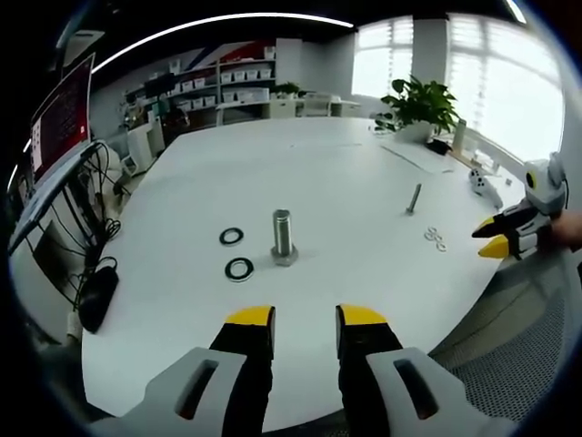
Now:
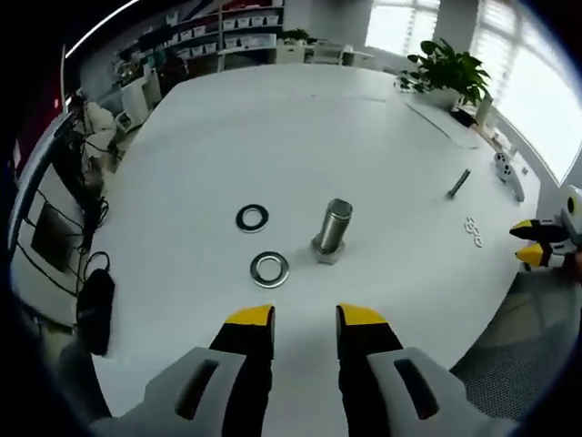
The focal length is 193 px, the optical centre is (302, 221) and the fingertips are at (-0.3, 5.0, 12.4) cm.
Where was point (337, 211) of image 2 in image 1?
[280, 216]
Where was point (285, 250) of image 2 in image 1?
[251, 256]
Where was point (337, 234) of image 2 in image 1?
[284, 236]
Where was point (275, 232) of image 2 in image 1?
[246, 245]
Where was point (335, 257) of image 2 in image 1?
[289, 260]
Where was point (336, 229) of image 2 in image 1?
[282, 231]
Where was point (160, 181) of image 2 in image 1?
[163, 212]
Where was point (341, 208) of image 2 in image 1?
[282, 214]
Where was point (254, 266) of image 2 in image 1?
[228, 267]
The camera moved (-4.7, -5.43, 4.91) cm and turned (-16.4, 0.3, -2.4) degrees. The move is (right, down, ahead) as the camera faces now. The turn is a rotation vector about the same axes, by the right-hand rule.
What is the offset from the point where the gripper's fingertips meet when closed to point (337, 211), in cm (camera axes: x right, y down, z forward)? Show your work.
Same point in image 1: (280, 216)
Lens distortion: small
Without the rotation = (280, 216) rotated by (16.4, -0.3, 2.4) degrees = (279, 158)
Shift in x = 279 − 337 = -58 px
Pixels from centre = 279 − 302 = -23 px
Depth = (focal length × move right − pixels from centre × move ahead) / shift = (193 × (-4.7) − (-23) × 4.91) / (-58) = (-907.1 − (-112.93)) / (-58) = -794.17 / (-58) = 13.7 cm
Right of the camera = (x − centre x) × depth / focal length = (337 − 302) × 13.7 / 193 = 2.5 cm
Down from the camera = (y − centre y) × depth / focal length = (211 − 221) × 13.7 / 193 = -0.7 cm
Offset = (right, down, depth) − fingertips = (2.5, -0.7, 13.7) − (-0.3, 5.0, 12.4) = (2.8, -5.7, 1.3) cm
Between the fingers? no
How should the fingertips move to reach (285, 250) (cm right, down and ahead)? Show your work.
Same point in image 1: (251, 256)
Lens distortion: small
Without the rotation = (251, 256) rotated by (16.4, -0.3, 2.4) degrees = (250, 198)
Shift in y = 198 − 250 = -52 px
Pixels from centre = 198 − 221 = -23 px
Depth = (focal length × move down − pixels from centre × move ahead) / shift = (193 × (-5.43) − (-23) × 4.91) / (-52) = (-1047.99 − (-112.93)) / (-52) = -935.06 / (-52) = 18.0 cm
Right of the camera = (x − centre x) × depth / focal length = (285 − 302) × 18.0 / 193 = -1.6 cm
Down from the camera = (y − centre y) × depth / focal length = (250 − 221) × 18.0 / 193 = 2.7 cm
Offset = (right, down, depth) − fingertips = (-1.6, 2.7, 18.0) − (-0.3, 5.0, 12.4) = (-1.3, -2.3, 5.6) cm
Between the fingers? no
